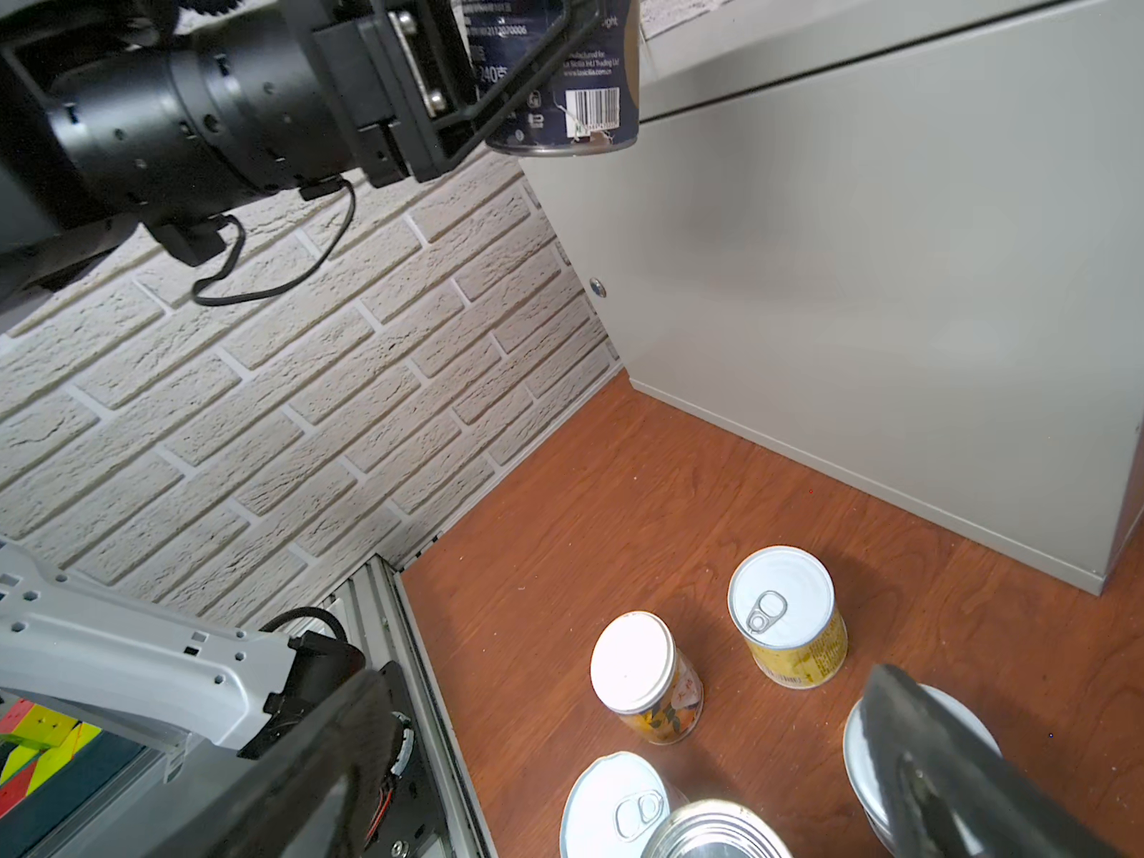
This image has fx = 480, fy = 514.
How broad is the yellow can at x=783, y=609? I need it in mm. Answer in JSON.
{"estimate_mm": 68}
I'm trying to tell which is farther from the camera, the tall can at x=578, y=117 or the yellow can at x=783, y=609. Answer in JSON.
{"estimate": "yellow can"}
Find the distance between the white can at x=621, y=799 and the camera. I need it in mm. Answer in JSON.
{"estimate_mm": 304}
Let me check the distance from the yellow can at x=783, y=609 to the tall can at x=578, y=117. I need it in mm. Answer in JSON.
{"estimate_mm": 310}
